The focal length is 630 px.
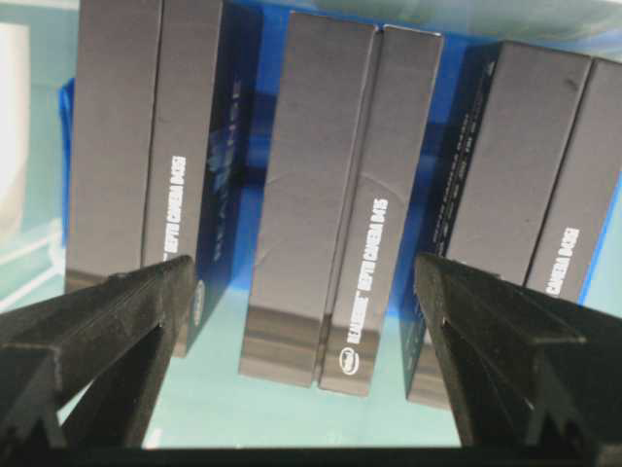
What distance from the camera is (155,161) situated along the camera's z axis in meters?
0.240

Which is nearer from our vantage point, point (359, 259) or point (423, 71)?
point (423, 71)

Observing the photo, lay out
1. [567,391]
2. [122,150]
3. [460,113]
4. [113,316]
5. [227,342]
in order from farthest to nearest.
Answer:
1. [227,342]
2. [460,113]
3. [122,150]
4. [113,316]
5. [567,391]

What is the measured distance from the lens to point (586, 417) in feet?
0.253

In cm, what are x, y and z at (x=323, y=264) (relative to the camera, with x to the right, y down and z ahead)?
(0.6, 0.9, 24.4)

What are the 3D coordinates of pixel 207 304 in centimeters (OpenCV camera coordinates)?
(-4.6, 2.9, 29.2)

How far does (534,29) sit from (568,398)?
21.6 cm

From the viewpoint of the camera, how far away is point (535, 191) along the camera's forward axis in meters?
0.228

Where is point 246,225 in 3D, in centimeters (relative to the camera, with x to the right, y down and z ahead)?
(-3.3, -0.9, 34.1)

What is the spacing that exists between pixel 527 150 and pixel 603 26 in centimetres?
6.5

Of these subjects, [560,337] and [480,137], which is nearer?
[560,337]

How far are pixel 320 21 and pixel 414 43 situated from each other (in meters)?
0.033

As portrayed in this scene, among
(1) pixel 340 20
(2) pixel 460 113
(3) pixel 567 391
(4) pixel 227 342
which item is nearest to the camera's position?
(3) pixel 567 391

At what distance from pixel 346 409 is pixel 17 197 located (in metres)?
0.225

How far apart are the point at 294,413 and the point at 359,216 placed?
200 millimetres

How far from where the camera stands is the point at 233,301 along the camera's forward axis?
14.55 inches

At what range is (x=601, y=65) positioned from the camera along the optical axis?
0.214 metres

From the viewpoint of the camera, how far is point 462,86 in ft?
0.936

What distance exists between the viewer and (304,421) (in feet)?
1.306

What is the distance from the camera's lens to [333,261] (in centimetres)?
24.4

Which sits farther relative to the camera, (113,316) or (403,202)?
(403,202)

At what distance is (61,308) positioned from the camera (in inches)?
4.22

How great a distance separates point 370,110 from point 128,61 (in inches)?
3.54
